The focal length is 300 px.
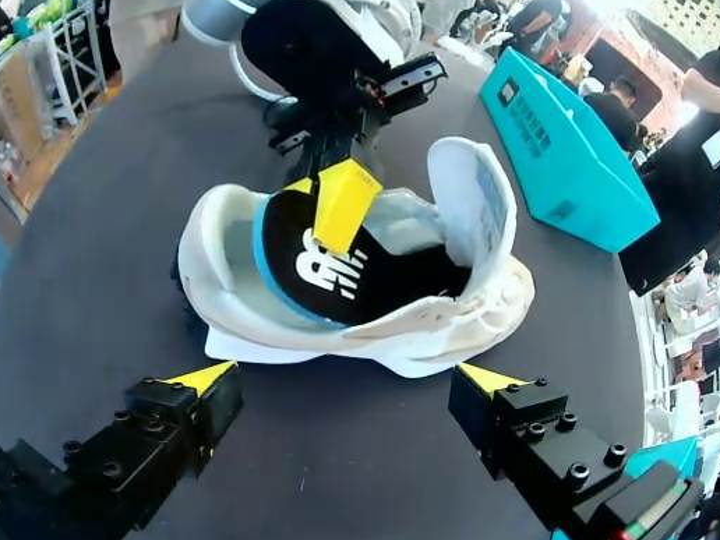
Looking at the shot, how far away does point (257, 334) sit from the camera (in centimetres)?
13.6

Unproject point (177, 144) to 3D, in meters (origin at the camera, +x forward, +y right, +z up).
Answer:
(0.255, -0.198, 0.137)

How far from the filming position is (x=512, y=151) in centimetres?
42.6

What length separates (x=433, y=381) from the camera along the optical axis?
9.12 inches

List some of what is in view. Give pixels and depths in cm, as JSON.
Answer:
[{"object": "insole", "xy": [288, 254], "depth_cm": 11.6}]

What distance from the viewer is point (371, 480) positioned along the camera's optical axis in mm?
182

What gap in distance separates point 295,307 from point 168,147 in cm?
27.0

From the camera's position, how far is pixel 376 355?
18.6 centimetres

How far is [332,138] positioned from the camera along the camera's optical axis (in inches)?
5.91

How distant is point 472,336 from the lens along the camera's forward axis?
0.645 feet

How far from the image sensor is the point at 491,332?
203 millimetres

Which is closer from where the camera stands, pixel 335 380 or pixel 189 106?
pixel 335 380

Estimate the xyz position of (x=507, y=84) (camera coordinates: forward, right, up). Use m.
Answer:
(0.436, 0.292, 0.357)

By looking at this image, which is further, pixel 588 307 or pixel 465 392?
pixel 588 307

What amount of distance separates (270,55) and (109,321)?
22.9 centimetres

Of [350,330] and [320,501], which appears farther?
[320,501]

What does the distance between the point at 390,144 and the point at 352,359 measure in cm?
26.2

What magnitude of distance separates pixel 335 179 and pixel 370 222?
5.3 cm
